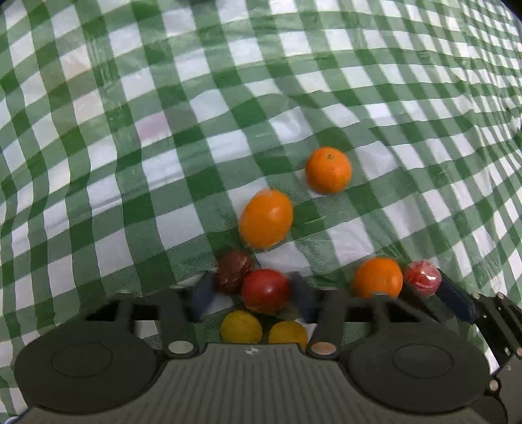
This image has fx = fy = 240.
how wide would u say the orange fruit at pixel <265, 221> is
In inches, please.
1.3 in
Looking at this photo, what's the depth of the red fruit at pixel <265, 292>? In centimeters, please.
13.9 cm
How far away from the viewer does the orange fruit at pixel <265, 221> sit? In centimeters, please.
15.3 cm
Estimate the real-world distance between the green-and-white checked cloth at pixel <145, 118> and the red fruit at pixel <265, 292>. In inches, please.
7.8 in
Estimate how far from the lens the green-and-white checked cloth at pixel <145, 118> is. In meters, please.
0.212 m
